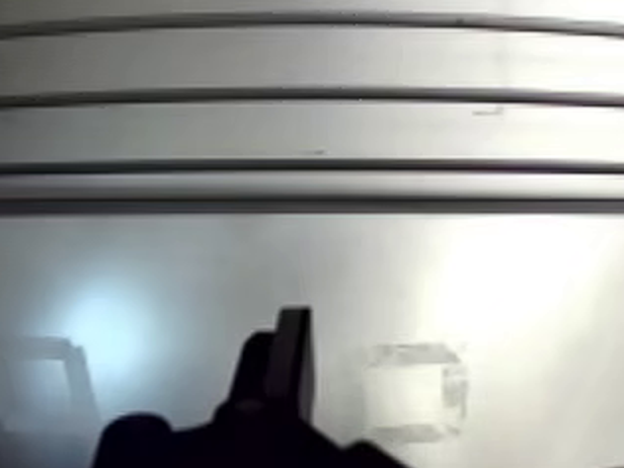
| deeper of point (607, 433) and the table located at (320, 52) | point (607, 433) |
| point (160, 277) observed depth | 54 cm |
| 3D dist the table located at (320, 52) to point (421, 158) | 10 cm |
